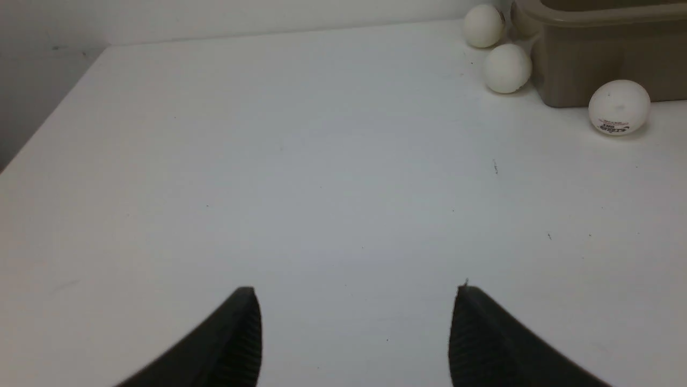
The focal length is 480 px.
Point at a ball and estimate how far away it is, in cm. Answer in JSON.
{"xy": [621, 100], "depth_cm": 34.7}
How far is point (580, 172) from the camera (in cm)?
34.6
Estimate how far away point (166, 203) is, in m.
0.357
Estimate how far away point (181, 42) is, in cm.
57.1
